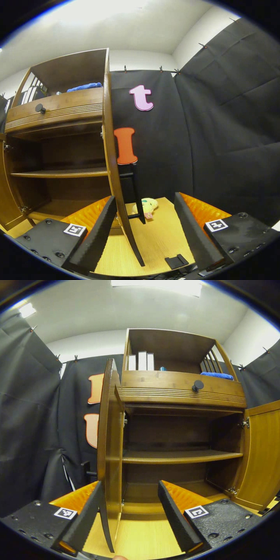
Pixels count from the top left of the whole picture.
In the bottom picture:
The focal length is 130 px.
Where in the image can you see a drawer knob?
[197, 385]

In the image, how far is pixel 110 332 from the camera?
1.602 meters

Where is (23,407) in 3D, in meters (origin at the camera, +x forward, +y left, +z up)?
(0.491, 0.685, 0.093)

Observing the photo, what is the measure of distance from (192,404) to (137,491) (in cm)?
62.4

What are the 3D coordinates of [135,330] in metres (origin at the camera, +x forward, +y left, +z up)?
(0.592, 0.013, 0.634)

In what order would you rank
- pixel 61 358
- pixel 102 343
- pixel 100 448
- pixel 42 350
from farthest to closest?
pixel 102 343 → pixel 61 358 → pixel 42 350 → pixel 100 448

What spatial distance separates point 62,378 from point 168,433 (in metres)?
1.099

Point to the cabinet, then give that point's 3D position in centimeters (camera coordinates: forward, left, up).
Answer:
(181, 396), at (42.7, -15.2, 9.5)

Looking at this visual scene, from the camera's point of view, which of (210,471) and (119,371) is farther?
(119,371)

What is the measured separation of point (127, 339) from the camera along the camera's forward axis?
1.776 feet

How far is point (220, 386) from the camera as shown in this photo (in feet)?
1.415

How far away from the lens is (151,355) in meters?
0.557

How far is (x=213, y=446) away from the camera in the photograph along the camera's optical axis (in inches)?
26.79

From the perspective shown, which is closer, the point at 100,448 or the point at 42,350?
the point at 100,448

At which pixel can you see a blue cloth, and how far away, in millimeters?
(216, 374), 475 millimeters

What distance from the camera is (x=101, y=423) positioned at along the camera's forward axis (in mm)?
153

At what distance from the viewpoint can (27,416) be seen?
52.4 cm

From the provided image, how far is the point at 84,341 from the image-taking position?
1.556 meters

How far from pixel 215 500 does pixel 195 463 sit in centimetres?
34.6

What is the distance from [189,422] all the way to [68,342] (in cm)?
243.8
